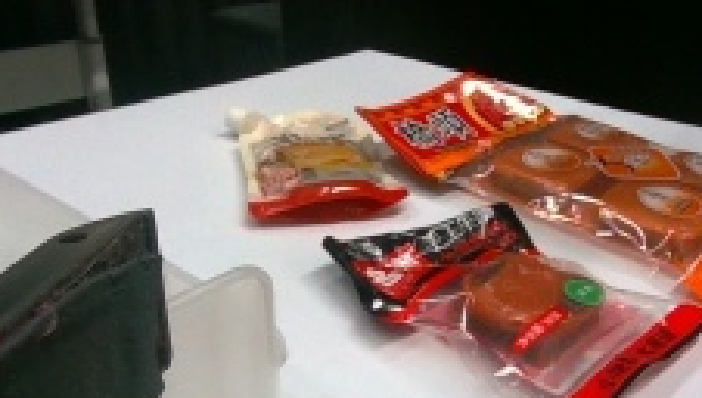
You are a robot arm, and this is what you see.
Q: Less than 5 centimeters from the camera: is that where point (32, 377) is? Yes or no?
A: No
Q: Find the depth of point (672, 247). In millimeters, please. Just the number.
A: 332
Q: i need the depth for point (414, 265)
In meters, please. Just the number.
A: 0.322
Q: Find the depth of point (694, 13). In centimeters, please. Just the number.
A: 105.6
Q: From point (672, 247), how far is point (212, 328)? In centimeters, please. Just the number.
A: 26.1
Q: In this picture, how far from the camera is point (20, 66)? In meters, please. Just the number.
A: 1.806
